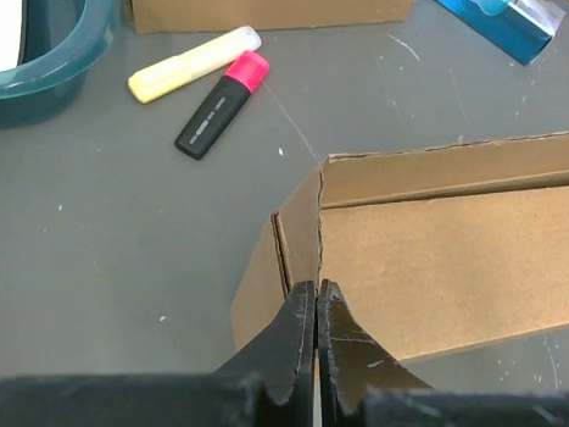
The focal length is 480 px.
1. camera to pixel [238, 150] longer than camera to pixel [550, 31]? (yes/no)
No.
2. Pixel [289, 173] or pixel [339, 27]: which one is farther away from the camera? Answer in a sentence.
Looking at pixel [289, 173] and pixel [339, 27], the one further back is pixel [339, 27].
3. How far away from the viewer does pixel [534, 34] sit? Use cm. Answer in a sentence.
The range from the camera to pixel [534, 34] is 46.4 cm.
